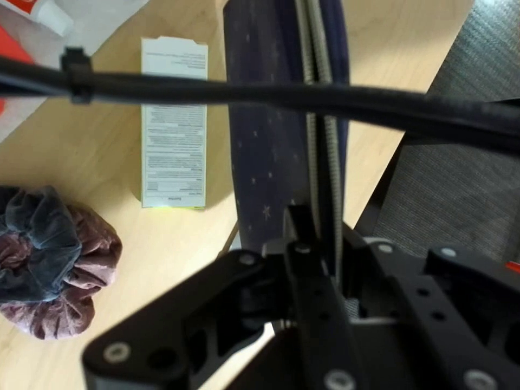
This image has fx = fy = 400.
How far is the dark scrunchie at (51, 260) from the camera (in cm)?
30.5
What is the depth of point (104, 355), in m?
0.08
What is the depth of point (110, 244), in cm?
33.3
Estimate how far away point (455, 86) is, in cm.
137.2
